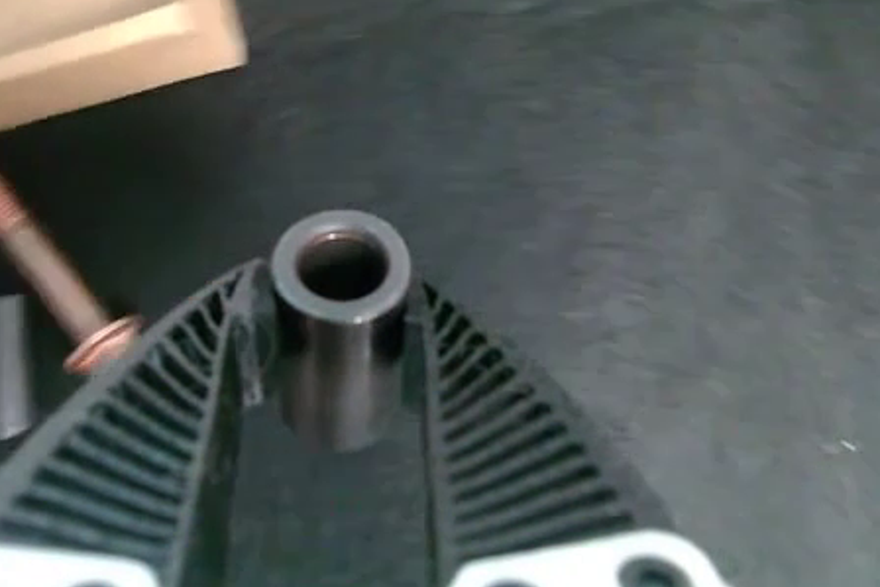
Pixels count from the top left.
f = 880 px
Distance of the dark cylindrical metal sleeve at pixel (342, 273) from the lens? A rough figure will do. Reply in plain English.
The camera sees the dark cylindrical metal sleeve at pixel (342, 273) at a depth of 13 cm.

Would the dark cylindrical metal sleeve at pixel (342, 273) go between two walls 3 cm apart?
yes

